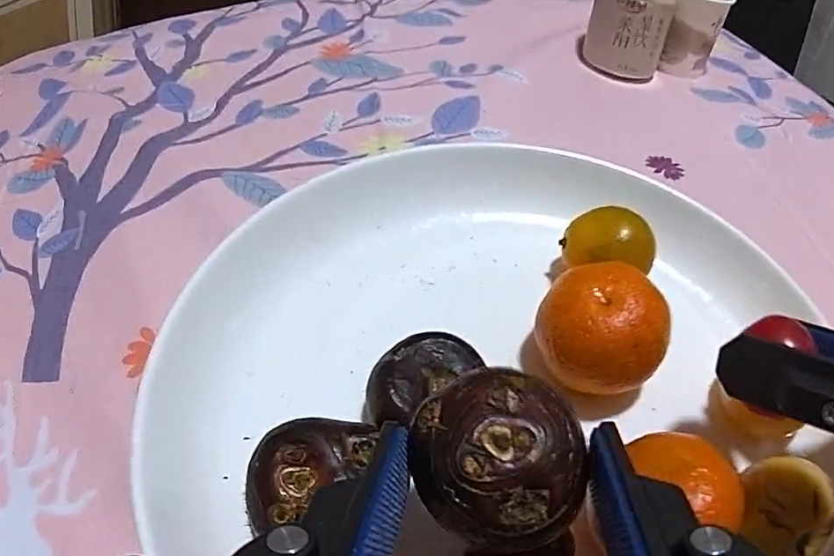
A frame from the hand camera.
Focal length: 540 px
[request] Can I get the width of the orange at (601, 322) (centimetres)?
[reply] roughly 4.6 centimetres
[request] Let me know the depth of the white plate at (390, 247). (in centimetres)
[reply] roughly 22.2 centimetres
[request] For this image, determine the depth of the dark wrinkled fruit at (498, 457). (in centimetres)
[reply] roughly 10.7 centimetres
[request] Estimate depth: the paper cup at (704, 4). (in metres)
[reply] roughly 0.378 metres
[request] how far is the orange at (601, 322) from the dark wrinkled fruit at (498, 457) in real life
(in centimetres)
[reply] roughly 7.6 centimetres
